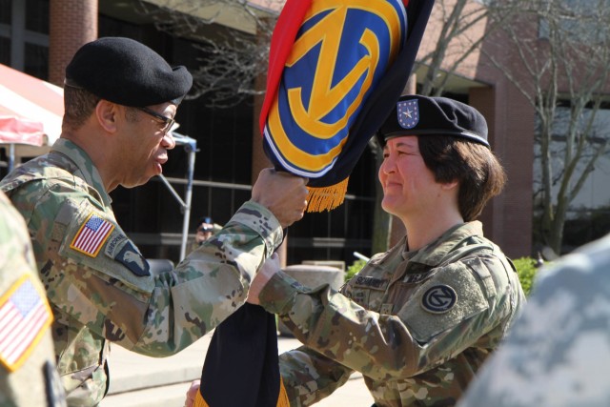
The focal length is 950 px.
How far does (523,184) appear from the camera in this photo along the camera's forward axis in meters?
32.0

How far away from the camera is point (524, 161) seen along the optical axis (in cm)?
3167

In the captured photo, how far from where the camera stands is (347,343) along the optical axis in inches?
103

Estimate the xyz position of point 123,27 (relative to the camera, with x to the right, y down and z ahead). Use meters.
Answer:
(-4.54, -4.41, 23.67)

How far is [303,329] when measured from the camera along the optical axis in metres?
2.65

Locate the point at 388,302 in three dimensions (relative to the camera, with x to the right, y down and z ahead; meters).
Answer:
(0.27, 0.32, 3.02)

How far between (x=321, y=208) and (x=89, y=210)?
82 centimetres

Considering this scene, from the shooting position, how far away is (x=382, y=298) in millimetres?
3059

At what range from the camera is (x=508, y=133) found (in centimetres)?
3156

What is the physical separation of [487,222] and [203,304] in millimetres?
29808

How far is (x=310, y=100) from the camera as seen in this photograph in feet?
8.99

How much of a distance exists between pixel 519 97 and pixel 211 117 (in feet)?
37.3

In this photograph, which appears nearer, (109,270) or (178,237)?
(109,270)

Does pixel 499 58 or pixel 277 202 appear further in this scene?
pixel 499 58

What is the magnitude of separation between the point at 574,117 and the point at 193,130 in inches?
400

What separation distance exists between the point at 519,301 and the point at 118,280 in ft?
4.21

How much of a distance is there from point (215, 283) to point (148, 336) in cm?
21

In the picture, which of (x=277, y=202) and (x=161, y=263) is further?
(x=161, y=263)

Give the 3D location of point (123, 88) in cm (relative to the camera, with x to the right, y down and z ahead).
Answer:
(-50, -32, 262)

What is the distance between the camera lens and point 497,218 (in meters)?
31.5

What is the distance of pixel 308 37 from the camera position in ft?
9.20

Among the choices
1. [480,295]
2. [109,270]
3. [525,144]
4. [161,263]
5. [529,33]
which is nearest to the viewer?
[109,270]

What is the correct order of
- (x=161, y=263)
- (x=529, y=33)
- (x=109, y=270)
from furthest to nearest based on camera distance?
1. (x=529, y=33)
2. (x=161, y=263)
3. (x=109, y=270)
